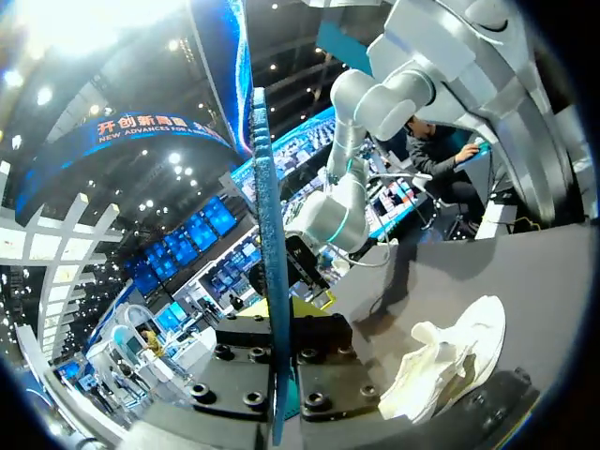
Input: If you stretched a string from the spot at (x=229, y=277) straight to the spot at (x=172, y=277), how long would it be?
Output: About 2.16 meters.
Input: Depth reading at the spot at (x=172, y=277)?
Output: About 5.80 meters.
Input: Range to the spot at (x=173, y=287)?
Output: About 5.73 meters.
